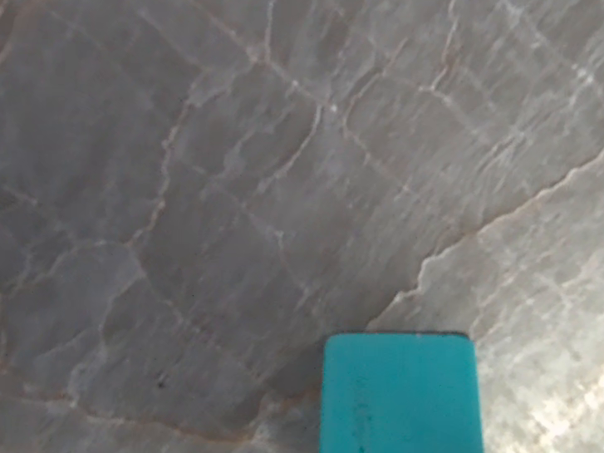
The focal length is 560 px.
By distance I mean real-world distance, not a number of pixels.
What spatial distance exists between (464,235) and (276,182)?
0.036 m

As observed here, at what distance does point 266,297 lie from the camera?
10.8 centimetres

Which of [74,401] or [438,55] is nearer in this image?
[438,55]

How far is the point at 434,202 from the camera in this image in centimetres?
10.1

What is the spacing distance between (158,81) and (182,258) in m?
0.030

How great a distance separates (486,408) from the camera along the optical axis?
0.109 m

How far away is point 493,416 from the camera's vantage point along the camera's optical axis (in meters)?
0.110

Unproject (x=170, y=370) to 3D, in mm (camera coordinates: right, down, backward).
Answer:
(-24, 26, -113)

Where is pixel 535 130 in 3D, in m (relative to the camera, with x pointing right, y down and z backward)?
(0.043, -0.016, -0.097)

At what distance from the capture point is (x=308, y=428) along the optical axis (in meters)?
0.114

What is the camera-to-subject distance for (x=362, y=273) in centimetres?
10.6

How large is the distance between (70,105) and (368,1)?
5.4 centimetres

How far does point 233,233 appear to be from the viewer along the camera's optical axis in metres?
0.106

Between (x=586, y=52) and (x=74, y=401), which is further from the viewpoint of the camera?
(x=74, y=401)

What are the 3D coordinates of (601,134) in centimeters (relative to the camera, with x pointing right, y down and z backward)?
(5.5, -1.6, -9.6)

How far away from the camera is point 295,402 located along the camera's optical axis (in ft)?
0.370

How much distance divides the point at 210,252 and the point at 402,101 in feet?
0.143

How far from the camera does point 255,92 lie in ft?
0.329
